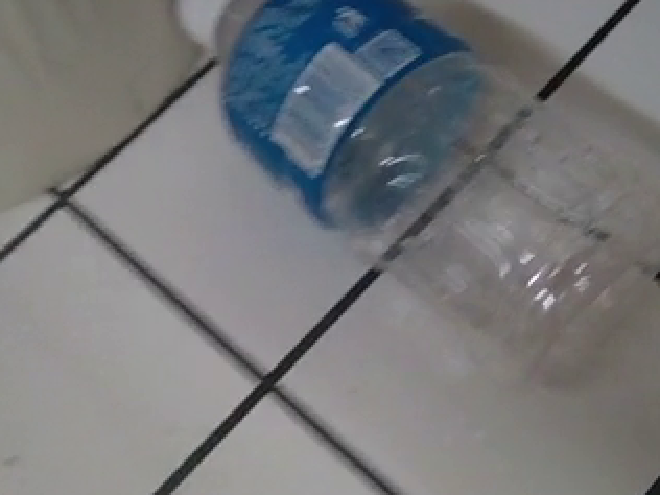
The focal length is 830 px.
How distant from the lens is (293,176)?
0.225 metres

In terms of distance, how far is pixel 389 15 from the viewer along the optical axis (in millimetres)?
218

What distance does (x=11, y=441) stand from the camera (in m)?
0.240

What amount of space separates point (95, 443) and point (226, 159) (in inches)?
4.01

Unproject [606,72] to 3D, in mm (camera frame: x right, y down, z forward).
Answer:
(90, -57, 277)

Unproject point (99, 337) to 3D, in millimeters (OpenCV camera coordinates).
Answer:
(-72, 28, 253)

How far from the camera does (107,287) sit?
0.261 metres

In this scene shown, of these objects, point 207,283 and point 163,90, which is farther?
point 163,90

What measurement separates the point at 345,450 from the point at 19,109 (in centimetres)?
13.8

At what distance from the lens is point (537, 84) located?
278 millimetres

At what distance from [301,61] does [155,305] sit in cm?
9.1

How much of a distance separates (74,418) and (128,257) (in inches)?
2.14

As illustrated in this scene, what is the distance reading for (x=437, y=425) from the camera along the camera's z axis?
0.755 ft

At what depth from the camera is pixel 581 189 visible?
0.236 m

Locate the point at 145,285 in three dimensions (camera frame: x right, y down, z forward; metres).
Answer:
(-0.059, 0.012, 0.260)

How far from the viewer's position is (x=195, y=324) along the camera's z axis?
252 mm

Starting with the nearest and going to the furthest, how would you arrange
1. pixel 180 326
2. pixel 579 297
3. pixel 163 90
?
pixel 579 297 → pixel 180 326 → pixel 163 90

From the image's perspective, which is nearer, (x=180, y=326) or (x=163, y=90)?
(x=180, y=326)

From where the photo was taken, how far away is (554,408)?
0.750 feet

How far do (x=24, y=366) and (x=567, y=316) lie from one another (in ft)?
0.536

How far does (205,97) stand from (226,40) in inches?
1.93

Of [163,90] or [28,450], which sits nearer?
[28,450]

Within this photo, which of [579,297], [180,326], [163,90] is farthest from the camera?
[163,90]
